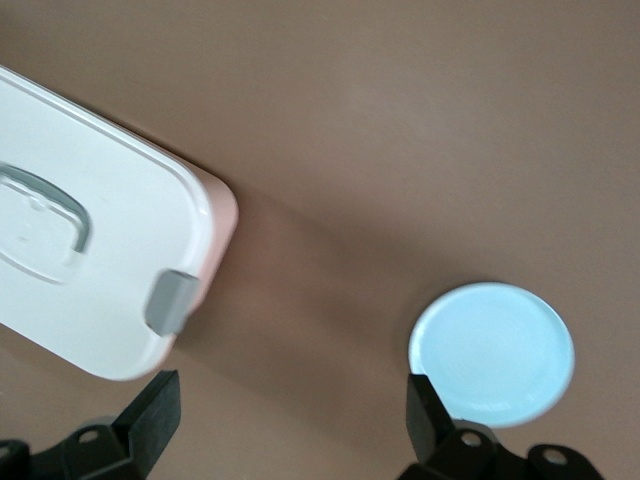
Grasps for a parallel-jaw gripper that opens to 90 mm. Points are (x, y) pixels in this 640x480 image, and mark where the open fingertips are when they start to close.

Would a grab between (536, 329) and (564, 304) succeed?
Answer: Yes

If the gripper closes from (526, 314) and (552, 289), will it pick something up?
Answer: Yes

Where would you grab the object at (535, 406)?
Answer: [[539, 327], [568, 315]]

